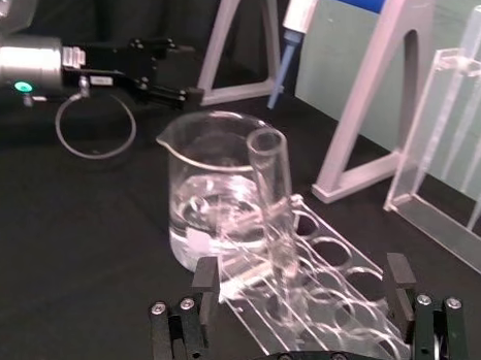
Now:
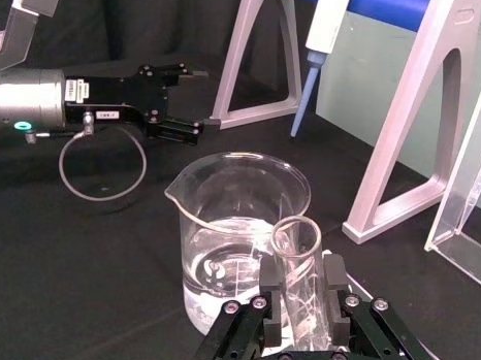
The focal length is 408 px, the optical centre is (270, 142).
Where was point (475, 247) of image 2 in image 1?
[427, 207]
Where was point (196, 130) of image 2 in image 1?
[182, 97]
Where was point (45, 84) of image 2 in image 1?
[45, 49]
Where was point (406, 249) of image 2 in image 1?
[367, 207]
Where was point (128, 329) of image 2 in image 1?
[119, 264]
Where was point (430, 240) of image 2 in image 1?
[389, 201]
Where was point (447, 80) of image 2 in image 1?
[408, 61]
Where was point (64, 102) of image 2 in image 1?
[62, 67]
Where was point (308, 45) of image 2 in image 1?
[285, 25]
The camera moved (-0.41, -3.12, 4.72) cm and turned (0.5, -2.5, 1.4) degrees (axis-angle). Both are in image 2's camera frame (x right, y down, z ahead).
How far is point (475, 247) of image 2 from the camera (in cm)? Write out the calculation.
Match in image 1: (427, 207)
Lens distortion: small
Without the rotation = (427, 207) rotated by (-0.5, 2.5, -1.4) degrees = (450, 208)
Disparity in y = 208 - 247 = -39 px
Pixels from centre = 208 - 142 = 66 px
Depth = (focal length * move down - pixels from centre * move ahead) / disparity = (408 * (-3.12) - 66 * 4.72) / (-39) = (-1272.96 - 311.52) / (-39) = -1584.48 / (-39) = 40.6 cm
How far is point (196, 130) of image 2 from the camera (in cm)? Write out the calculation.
Match in image 1: (182, 97)
Lens distortion: small
Without the rotation = (182, 97) rotated by (-0.5, 2.5, -1.4) degrees = (200, 103)
Disparity in y = 103 - 130 = -27 px
Pixels from centre = 103 - 142 = -39 px
Depth = (focal length * move down - pixels from centre * move ahead) / disparity = (408 * (-3.12) - (-39) * 4.72) / (-27) = (-1272.96 - (-184.08)) / (-27) = -1088.88 / (-27) = 40.3 cm
